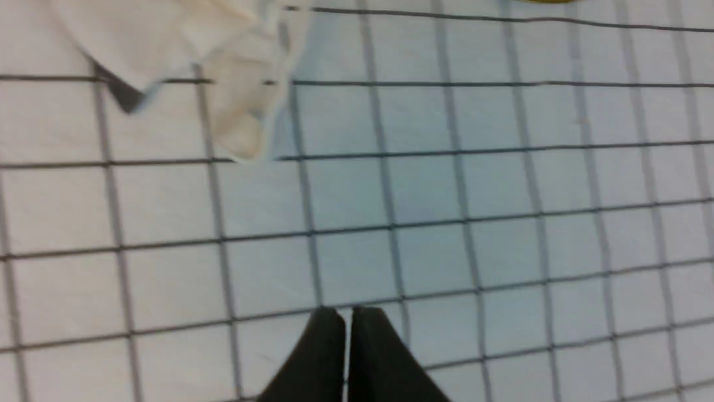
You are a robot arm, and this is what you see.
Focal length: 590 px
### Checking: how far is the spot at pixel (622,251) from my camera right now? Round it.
41 cm

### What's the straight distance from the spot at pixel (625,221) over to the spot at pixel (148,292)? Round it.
31 cm

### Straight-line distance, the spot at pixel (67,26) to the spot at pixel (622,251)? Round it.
36 cm

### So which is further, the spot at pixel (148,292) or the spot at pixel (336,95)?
the spot at pixel (336,95)

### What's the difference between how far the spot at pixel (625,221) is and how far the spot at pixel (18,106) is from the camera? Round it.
15 cm

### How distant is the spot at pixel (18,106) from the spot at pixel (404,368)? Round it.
25 cm

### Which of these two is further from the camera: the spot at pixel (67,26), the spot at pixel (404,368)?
the spot at pixel (67,26)

